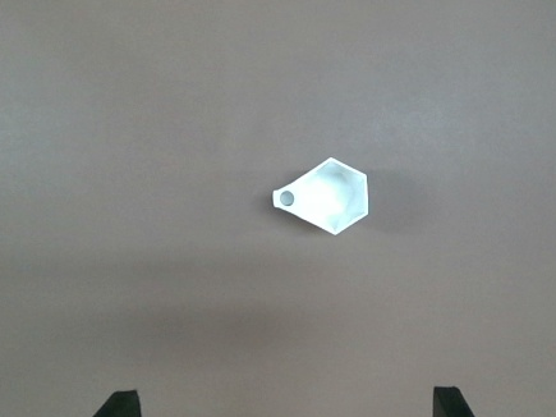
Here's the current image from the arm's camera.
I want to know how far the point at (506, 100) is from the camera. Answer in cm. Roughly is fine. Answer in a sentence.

The distance between the lens and the point at (506, 100) is 62 cm.

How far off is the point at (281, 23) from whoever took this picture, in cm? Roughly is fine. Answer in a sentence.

From the viewpoint of this photo, the point at (281, 23) is 64 cm away.

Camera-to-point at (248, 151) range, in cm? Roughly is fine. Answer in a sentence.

The range from the camera to the point at (248, 151) is 66 cm.

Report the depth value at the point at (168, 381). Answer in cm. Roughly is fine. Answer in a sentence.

Measured from the camera, the point at (168, 381) is 70 cm away.

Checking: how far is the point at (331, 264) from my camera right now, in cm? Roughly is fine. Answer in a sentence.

In camera coordinates, the point at (331, 264) has a depth of 66 cm.

